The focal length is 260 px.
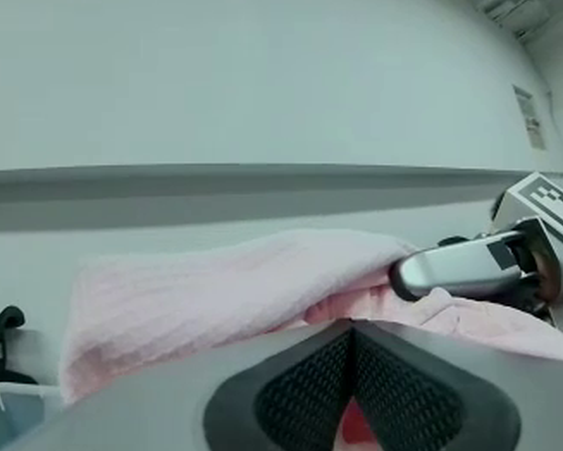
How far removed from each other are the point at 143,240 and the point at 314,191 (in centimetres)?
61.7

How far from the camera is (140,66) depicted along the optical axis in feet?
2.358

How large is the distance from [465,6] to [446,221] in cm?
186.6

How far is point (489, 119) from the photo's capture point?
1.157 metres

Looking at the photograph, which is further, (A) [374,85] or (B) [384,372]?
(A) [374,85]

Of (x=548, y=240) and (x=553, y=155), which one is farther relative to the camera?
(x=553, y=155)

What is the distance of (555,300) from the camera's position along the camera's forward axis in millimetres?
107

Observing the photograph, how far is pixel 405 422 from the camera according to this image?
0.240 feet

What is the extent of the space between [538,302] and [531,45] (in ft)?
10.700

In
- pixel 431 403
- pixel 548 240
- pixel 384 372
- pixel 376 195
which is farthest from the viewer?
pixel 376 195

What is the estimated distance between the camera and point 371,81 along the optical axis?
36.86 inches

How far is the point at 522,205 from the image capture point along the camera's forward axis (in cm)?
14.0

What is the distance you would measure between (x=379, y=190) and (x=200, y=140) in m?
0.749

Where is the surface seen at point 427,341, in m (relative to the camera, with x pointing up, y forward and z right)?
(-0.045, 0.083, 0.051)

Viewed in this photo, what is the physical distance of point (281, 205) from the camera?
963 millimetres

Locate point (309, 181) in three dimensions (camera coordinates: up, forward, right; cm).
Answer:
(17.0, 99.9, 10.3)

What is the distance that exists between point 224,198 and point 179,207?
15.1cm

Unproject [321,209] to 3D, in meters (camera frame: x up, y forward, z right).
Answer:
(0.062, 0.999, 0.150)

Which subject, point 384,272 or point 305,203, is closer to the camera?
point 384,272

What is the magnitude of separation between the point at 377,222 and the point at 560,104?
8.014ft

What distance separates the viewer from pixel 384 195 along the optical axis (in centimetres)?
107.8

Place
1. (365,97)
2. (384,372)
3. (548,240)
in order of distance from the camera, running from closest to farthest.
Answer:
(384,372) < (548,240) < (365,97)

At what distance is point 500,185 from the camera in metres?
1.337
